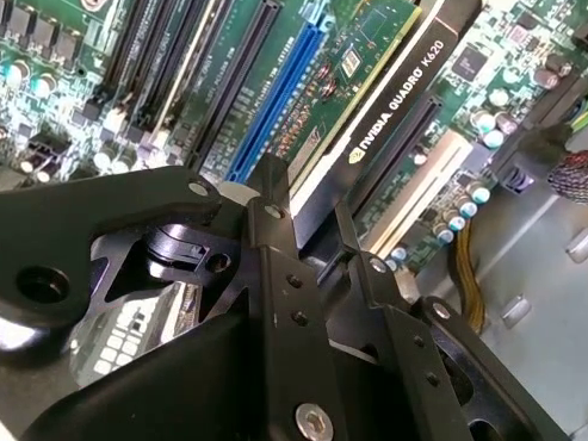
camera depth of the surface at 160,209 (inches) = 4
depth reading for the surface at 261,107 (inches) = 8
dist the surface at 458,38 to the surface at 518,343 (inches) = 5
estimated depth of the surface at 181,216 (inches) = 4
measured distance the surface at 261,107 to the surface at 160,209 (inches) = 5
